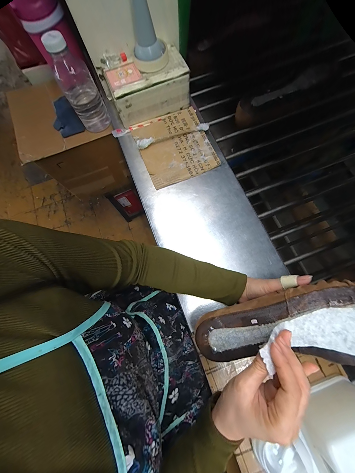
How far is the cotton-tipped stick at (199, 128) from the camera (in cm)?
46.2
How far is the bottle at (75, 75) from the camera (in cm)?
50.1
